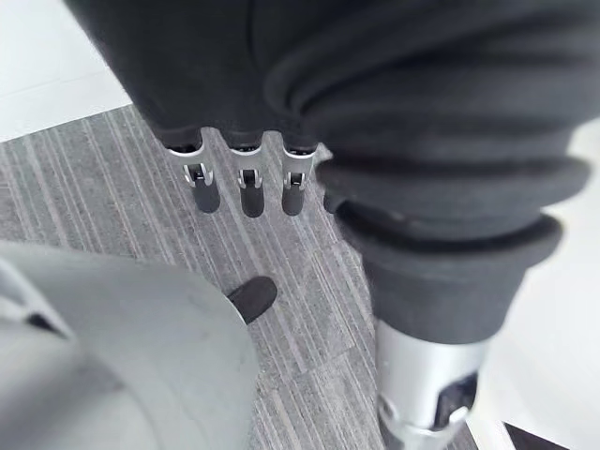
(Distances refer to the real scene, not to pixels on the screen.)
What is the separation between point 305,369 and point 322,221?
0.873 ft

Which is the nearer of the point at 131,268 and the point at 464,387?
the point at 464,387

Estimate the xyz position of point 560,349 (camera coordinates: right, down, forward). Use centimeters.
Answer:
(35.0, 16.2, 39.3)

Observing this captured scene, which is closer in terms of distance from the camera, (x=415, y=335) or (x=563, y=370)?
(x=415, y=335)

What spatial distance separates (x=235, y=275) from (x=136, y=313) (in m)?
0.398

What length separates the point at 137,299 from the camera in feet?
0.341

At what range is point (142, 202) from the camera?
47.0cm

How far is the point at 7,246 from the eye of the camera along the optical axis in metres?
0.093

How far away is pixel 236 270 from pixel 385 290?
0.455 m

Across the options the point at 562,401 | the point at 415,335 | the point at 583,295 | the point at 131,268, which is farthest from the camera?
the point at 562,401

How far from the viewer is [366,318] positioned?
522mm

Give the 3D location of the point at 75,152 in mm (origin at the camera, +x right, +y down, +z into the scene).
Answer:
(-379, -131, 463)

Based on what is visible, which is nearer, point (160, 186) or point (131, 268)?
point (131, 268)

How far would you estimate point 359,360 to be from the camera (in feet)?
1.696

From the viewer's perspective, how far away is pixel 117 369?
0.080 m

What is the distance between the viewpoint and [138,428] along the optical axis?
7.6 cm

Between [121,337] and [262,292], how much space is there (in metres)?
0.397

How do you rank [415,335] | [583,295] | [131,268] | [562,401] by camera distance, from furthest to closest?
[562,401] → [583,295] → [131,268] → [415,335]

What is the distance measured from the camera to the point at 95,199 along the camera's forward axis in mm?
459

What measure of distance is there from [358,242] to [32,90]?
60.3cm

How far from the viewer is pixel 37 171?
450 mm

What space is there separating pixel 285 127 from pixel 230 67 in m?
0.025

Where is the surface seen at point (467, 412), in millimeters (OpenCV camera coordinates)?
(37, 41, 65)
